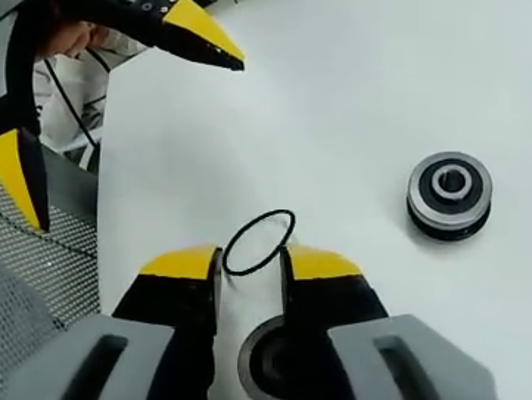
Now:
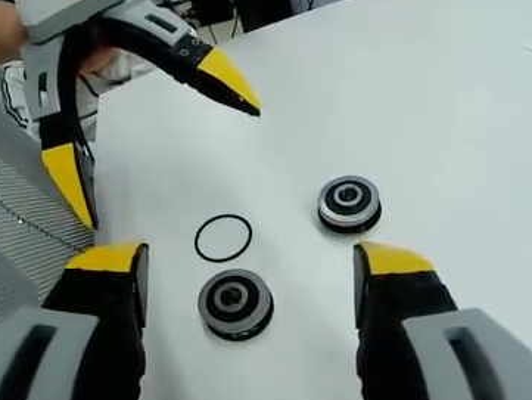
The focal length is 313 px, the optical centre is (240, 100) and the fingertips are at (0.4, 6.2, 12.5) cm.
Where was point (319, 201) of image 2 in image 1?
[408, 190]
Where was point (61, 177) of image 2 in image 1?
[4, 171]
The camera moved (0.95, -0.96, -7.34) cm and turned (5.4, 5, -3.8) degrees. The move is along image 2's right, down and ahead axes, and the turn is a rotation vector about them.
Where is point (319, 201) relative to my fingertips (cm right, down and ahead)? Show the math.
Match in image 1: (408, 190)
Lens distortion: too large to triangulate
Depth ≈ 19.8 cm
Right of the camera ≈ 5.3 cm
Down from the camera ≈ 6.7 cm
Offset = (right, down, depth) - fingertips = (5.3, 6.7, 19.8) - (0.4, 6.2, 12.5) = (4.9, 0.5, 7.3) cm
If I closed now, would that point be between the fingertips? no
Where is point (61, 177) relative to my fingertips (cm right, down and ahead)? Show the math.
Match in image 1: (4, 171)
Lens distortion: too large to triangulate
Depth ≈ 14.4 cm
Right of the camera ≈ -9.6 cm
Down from the camera ≈ 4.1 cm
Offset = (right, down, depth) - fingertips = (-9.6, 4.1, 14.4) - (0.4, 6.2, 12.5) = (-10.0, -2.1, 1.9) cm
If I closed now, would that point be between the fingertips? no
